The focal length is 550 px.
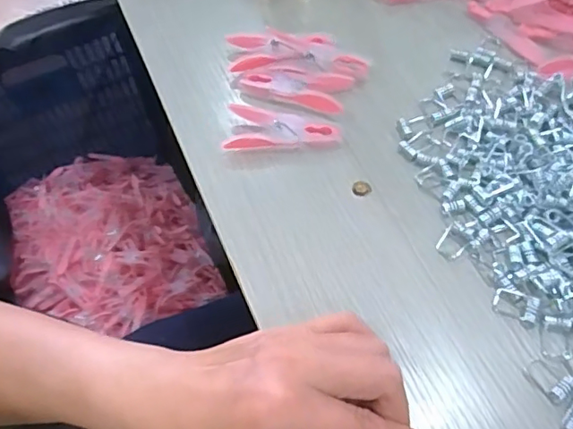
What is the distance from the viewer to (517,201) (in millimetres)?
329

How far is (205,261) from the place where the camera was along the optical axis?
97.1cm

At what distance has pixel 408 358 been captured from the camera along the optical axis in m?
0.294

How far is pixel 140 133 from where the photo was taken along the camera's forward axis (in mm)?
1220

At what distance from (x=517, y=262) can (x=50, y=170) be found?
1092 millimetres

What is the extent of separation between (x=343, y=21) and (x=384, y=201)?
174 mm

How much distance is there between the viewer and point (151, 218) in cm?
103.7

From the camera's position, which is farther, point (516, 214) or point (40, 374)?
point (516, 214)

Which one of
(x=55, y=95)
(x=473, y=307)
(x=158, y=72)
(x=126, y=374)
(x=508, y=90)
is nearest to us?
(x=126, y=374)

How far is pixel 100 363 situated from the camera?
28.6cm

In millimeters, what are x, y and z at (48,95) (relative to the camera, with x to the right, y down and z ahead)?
(-476, -239, 1083)

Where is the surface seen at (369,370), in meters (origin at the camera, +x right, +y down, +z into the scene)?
(0.037, 0.070, 0.247)

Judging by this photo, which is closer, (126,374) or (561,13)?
(126,374)

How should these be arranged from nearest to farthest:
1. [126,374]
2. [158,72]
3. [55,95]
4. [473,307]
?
1. [126,374]
2. [473,307]
3. [158,72]
4. [55,95]

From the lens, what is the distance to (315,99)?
384 mm

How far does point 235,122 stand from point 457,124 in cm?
15.5

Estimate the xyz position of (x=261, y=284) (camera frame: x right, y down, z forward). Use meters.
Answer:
(-0.015, 0.042, 0.325)

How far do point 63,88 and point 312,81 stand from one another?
0.852 meters

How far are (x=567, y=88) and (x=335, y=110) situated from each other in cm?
15.6

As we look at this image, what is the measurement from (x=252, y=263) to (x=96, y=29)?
84.1 centimetres

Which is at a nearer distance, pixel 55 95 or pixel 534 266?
pixel 534 266

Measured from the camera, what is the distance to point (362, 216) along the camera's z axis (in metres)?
0.345

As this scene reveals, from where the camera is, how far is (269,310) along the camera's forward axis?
313mm
